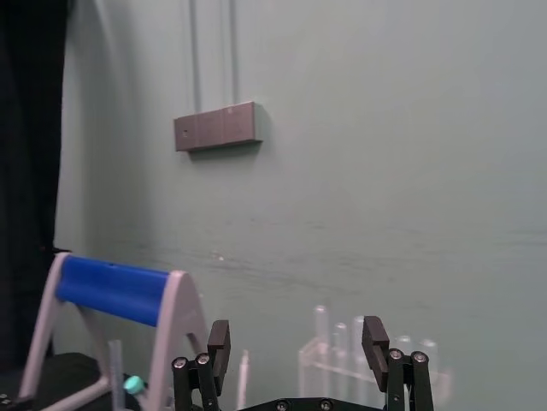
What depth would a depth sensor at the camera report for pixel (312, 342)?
Roughly 16.0 in
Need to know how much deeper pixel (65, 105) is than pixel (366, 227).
Roughly 22.4 in
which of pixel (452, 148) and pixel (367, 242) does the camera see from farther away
Pixel (367, 242)
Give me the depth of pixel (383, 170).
Roughly 25.4 in
